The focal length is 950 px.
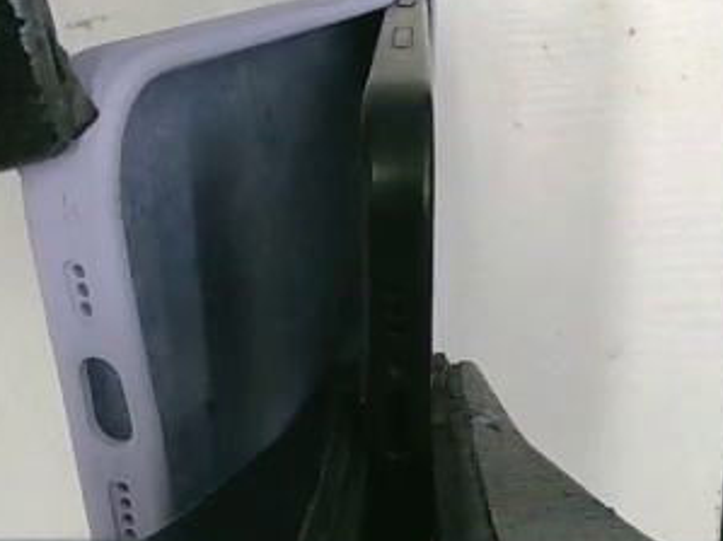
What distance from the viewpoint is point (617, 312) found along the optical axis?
1.112 ft

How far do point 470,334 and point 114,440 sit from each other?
0.247 m

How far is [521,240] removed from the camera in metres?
0.337

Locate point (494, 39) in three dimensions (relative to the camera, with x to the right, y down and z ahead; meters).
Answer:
(0.045, -0.078, 0.319)

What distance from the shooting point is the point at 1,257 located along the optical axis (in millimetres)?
374

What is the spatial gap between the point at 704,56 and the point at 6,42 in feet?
0.878

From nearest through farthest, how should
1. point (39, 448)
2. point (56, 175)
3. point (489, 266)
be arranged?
point (56, 175), point (489, 266), point (39, 448)

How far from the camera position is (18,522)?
16.15 inches

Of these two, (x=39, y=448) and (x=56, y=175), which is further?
(x=39, y=448)

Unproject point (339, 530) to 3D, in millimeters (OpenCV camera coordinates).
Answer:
(-2, 23, 86)

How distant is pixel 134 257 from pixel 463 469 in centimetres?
4.3

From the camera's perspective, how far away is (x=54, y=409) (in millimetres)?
390

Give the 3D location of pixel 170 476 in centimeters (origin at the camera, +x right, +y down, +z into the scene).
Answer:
(-2.3, 2.5, 11.6)

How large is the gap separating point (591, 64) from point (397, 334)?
9.31 inches

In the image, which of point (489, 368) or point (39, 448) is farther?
point (39, 448)

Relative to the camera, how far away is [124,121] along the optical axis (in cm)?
10.3

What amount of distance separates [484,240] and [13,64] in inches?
10.26

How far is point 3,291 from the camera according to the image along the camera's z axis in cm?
37.9

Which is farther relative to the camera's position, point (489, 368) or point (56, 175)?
point (489, 368)

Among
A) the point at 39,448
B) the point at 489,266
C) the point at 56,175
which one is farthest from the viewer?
the point at 39,448

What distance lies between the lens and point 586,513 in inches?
3.36

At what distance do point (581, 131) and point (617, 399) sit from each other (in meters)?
0.101

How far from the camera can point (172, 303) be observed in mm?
116
